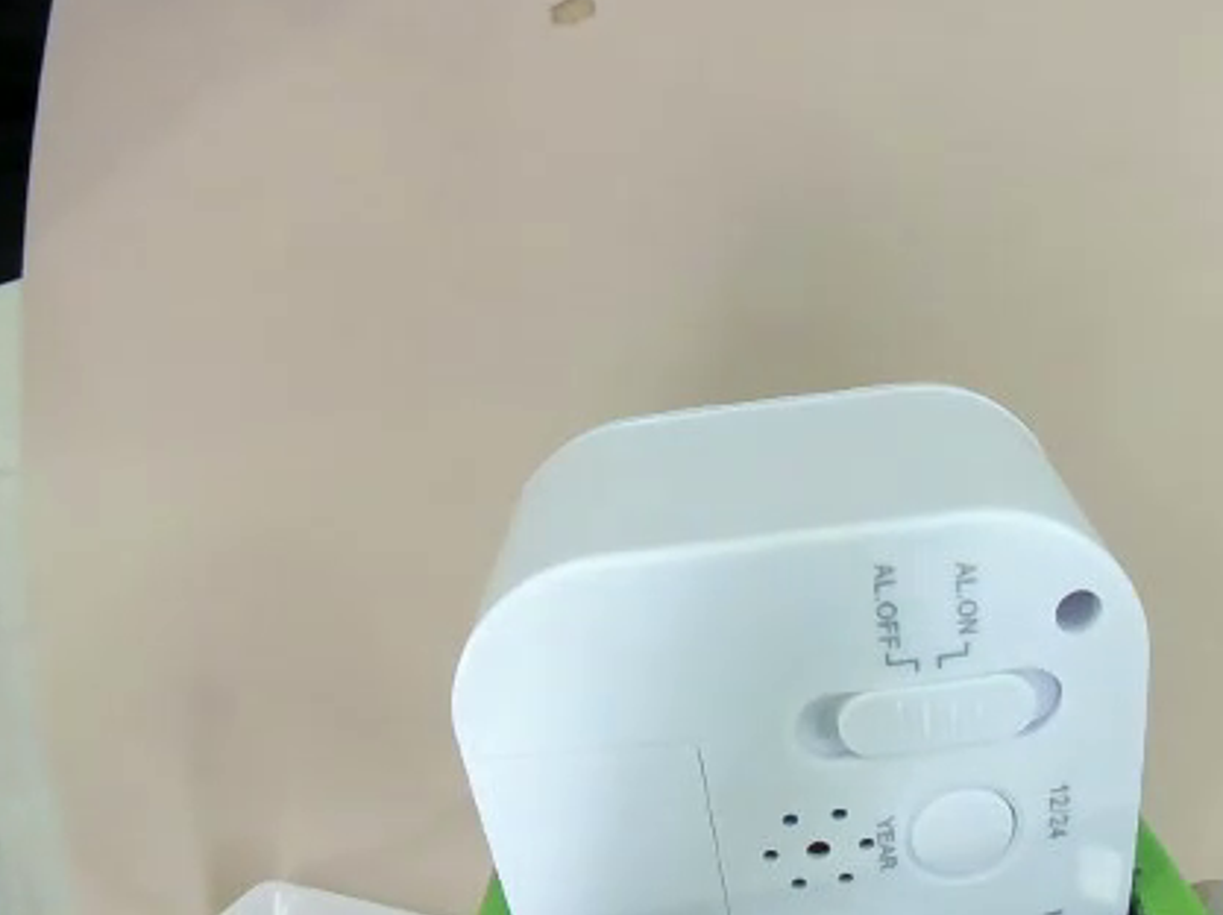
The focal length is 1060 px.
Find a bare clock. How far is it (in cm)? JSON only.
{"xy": [802, 802], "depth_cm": 10.2}
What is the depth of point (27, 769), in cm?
153.8
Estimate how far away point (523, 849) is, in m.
0.103
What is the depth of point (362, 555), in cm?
40.1
